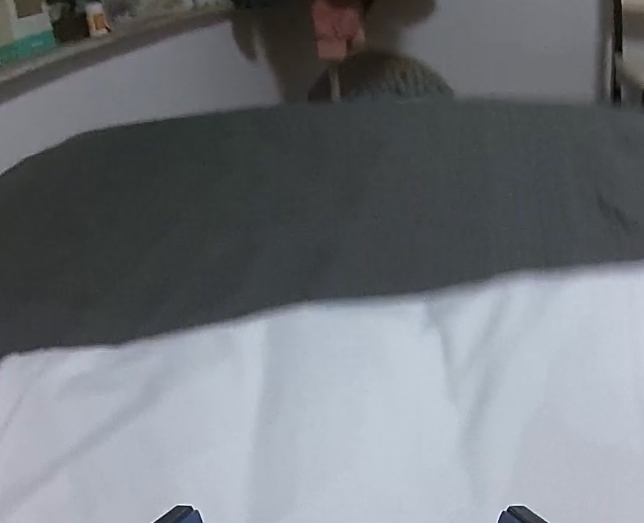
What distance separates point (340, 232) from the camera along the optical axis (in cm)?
48.7

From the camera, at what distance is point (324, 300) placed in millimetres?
395

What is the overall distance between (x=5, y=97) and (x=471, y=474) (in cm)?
88.6

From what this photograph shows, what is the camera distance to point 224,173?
662 millimetres

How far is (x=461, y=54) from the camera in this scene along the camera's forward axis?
1.851 m

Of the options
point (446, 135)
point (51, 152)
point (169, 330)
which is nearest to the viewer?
point (169, 330)

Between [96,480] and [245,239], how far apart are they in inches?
10.74

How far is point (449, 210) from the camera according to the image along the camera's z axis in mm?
505

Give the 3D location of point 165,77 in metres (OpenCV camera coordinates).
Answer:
(-0.356, -0.435, 1.285)

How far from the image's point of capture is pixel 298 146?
721 mm

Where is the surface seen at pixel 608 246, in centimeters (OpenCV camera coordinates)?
(22.6, -2.0, 43.0)

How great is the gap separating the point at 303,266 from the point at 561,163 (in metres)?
0.335

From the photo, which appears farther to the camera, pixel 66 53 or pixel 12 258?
pixel 66 53

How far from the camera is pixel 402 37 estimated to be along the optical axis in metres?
1.867

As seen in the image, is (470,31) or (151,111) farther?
(470,31)

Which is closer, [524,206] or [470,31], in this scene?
[524,206]

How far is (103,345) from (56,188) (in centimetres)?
44.0

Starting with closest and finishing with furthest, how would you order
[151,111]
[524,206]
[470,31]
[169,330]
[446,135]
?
[169,330]
[524,206]
[446,135]
[151,111]
[470,31]

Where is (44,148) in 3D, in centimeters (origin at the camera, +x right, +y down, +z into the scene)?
(-46.8, -21.0, 91.6)

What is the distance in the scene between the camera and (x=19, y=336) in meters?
0.411

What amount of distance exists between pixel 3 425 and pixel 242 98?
1.470m

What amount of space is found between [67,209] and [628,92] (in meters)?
1.444

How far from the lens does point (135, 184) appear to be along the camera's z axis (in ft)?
2.223
